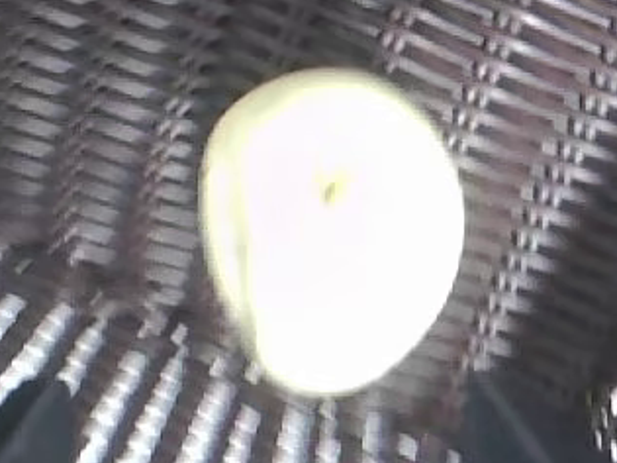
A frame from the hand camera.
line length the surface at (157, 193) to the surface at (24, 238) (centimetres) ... 4.0
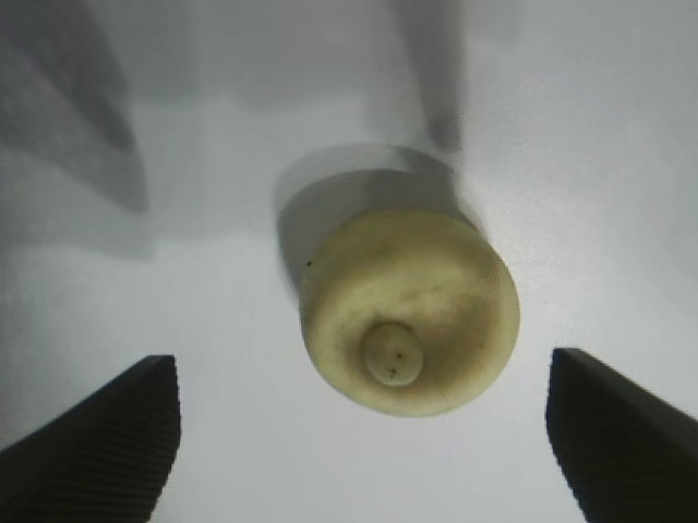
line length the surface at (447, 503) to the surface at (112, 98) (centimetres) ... 18.7
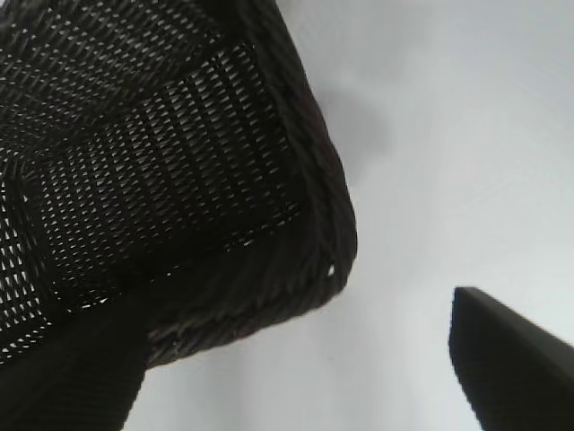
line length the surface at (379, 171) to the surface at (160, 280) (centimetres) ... 20.5
